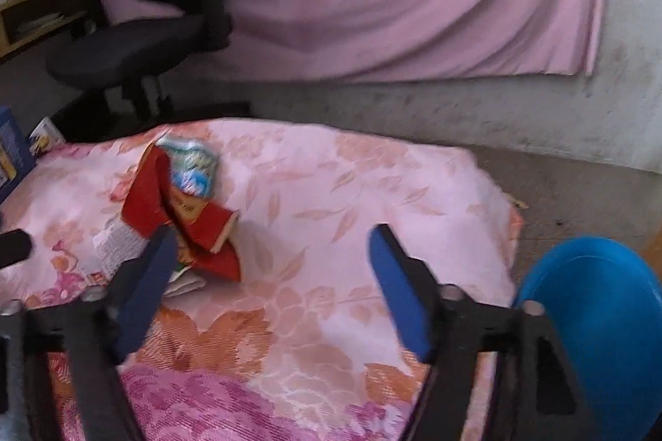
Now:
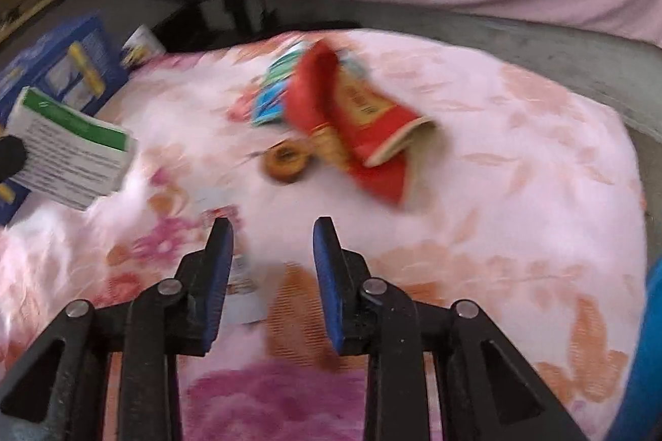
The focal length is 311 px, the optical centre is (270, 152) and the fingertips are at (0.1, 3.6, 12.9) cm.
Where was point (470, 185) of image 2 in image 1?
[297, 235]
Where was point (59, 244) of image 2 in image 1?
out of view
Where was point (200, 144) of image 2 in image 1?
[89, 220]
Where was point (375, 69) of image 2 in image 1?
[225, 153]
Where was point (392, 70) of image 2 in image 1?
[240, 152]
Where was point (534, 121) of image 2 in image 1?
[363, 177]
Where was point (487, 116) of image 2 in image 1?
[317, 180]
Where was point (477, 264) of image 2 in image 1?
[299, 294]
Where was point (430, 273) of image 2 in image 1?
[257, 303]
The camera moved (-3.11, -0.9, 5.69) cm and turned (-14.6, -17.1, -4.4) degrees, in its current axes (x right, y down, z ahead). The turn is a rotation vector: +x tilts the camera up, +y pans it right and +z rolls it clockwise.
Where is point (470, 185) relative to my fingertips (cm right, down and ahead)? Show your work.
Same point in image 1: (297, 235)
Lens distortion: too large to triangulate
Depth ≈ 14.0 cm
Right of the camera ≈ 10.7 cm
Down from the camera ≈ 1.8 cm
From the fingertips = (right, down, depth) - fingertips = (10.7, 1.8, 14.0) - (0.1, 3.6, 12.9) = (10.6, -1.8, 1.1) cm
Would closing now pinch that exact spot? no
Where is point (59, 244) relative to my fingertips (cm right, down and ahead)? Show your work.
Same point in image 1: out of view, so can't triangulate
Depth ≈ 15.2 cm
Right of the camera ≈ -12.9 cm
Down from the camera ≈ 5.7 cm
From the fingertips = (right, down, depth) - fingertips = (-12.9, 5.7, 15.2) - (0.1, 3.6, 12.9) = (-13.0, 2.1, 2.3) cm
Would closing now pinch that exact spot? no
